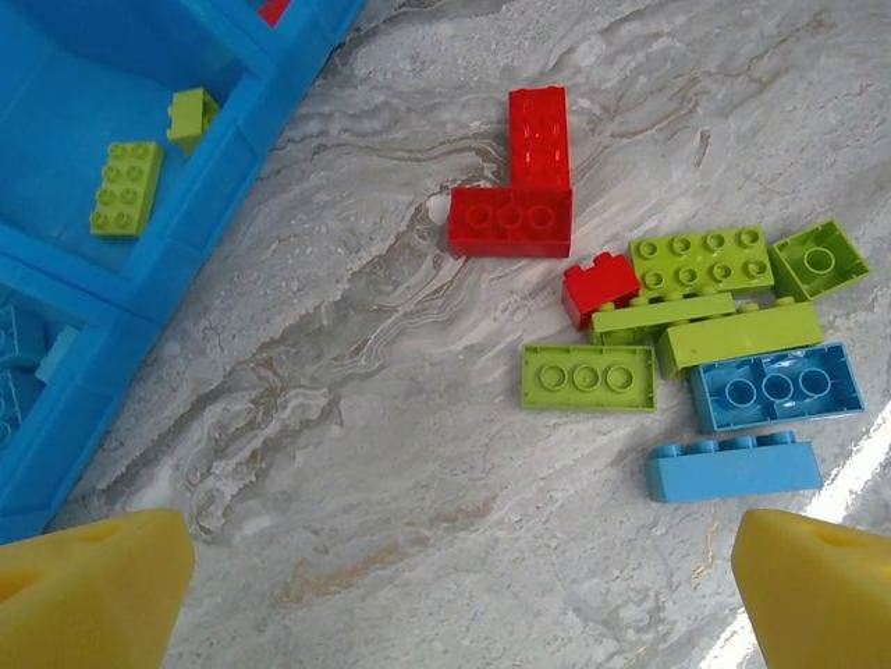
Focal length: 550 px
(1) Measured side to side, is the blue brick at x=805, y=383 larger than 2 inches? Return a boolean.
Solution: false
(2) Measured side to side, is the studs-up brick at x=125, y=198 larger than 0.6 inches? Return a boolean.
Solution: true
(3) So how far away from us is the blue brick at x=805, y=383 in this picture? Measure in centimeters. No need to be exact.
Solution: Roughly 25 centimeters from the viewpoint.
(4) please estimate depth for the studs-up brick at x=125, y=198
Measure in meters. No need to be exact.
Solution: Looks like 0.33 meters.
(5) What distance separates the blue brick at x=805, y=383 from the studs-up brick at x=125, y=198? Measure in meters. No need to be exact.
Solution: Around 0.39 meters.
